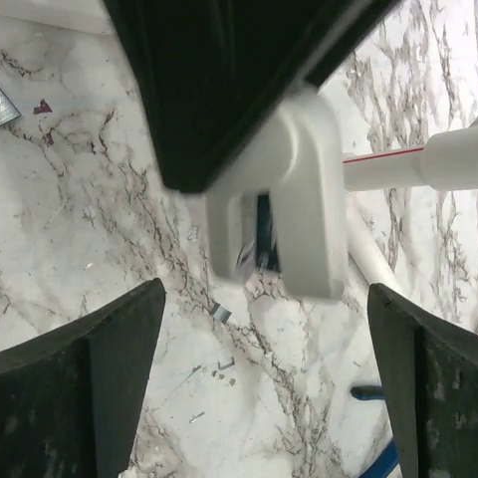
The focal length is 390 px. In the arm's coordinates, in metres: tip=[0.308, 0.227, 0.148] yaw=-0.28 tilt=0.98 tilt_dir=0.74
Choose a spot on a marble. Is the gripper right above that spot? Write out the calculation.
Marble: at (70, 219)
Where the gripper would land: (145, 261)
Error right in the image ≈ -0.043 m
Error up in the image ≈ 0.028 m
Image right, in the arm's axes = (cos(yaw), sin(yaw)) = (cos(-0.28), sin(-0.28)) = (0.961, -0.276)
Image up, in the arm's axes = (-sin(yaw), cos(yaw)) = (0.276, 0.961)
Move = error right × image right + error up × image up = -0.043 × (0.961, -0.276) + 0.028 × (0.276, 0.961) = (-0.034, 0.039) m
Goal = tip + move = (0.308, 0.227) + (-0.034, 0.039) = (0.274, 0.266) m
Length of the move = √((-0.034)² + 0.039²) = 0.052 m
Lined up (within 0.02 m)? 0.052 ≥ 0.02, so no
